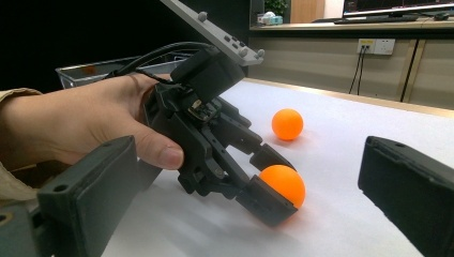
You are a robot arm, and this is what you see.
<question>Work out how long the orange ball at (x=280, y=176) is.
A. 0.7 inches
B. 1.3 inches
C. 2.6 inches</question>
<answer>B</answer>
